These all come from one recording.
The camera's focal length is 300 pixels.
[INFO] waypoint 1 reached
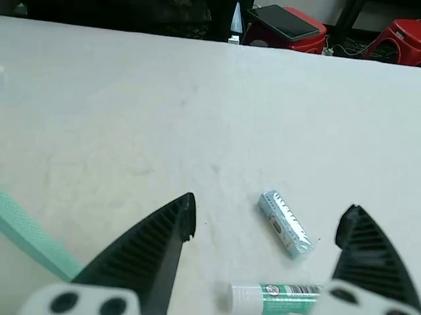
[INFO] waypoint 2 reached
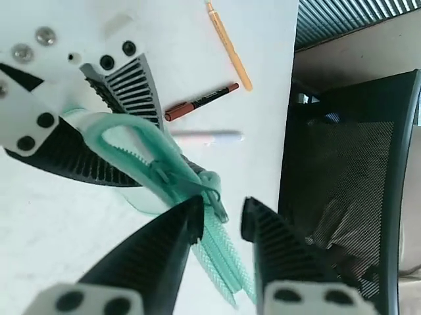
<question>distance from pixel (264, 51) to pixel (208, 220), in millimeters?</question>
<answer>Around 388 mm.</answer>
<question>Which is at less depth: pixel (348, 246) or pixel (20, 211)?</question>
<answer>The nearer one is pixel (20, 211).</answer>
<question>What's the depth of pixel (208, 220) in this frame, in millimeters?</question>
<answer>About 151 mm from the camera.</answer>
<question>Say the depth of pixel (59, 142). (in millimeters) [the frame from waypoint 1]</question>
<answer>Roughly 290 mm from the viewpoint.</answer>
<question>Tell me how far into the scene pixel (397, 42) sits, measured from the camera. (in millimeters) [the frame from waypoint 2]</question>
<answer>Depth: 976 mm.</answer>
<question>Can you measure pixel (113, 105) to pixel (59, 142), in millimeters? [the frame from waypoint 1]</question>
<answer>I'd say 72 mm.</answer>
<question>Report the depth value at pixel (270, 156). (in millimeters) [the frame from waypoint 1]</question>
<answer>The depth is 316 mm.</answer>
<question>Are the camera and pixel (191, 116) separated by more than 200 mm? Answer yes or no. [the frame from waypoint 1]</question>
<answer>yes</answer>
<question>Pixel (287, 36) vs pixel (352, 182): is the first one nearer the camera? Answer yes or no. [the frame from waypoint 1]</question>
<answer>no</answer>
